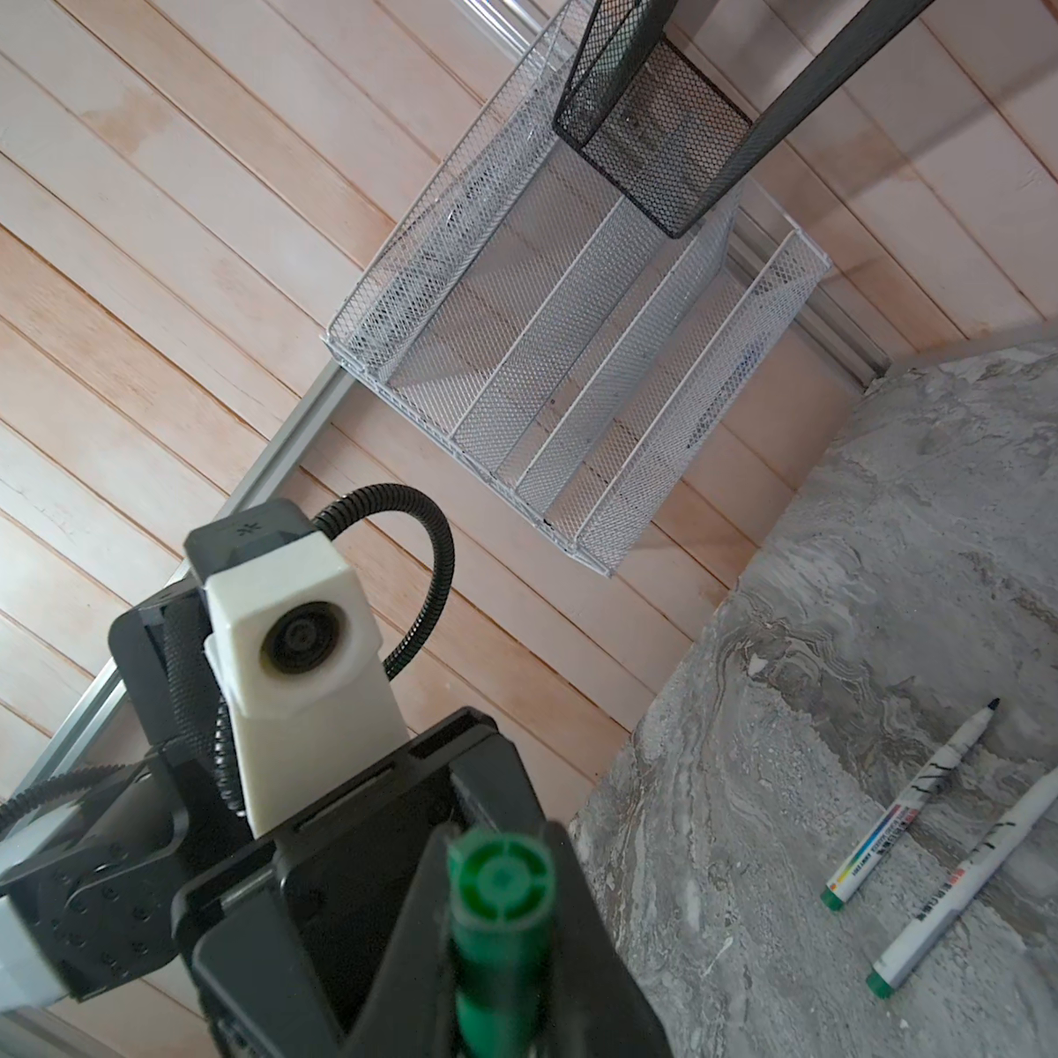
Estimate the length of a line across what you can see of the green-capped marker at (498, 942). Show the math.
Real size: about 1.0 cm
Endpoints: (452, 942), (549, 942)
Size in pixels = 549 - 452 = 97 px
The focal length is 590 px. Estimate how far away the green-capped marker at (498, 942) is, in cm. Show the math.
Distance = focal length * real size / size in pixels = 590 * 1.0 / 97 = 6.1 cm
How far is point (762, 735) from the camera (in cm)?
44.6
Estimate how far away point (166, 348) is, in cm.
58.4
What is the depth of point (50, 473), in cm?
57.6
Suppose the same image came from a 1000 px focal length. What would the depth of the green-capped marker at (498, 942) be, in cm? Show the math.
Distance = focal length * real size / size in pixels = 1000 * 1.0 / 97 = 10.3 cm
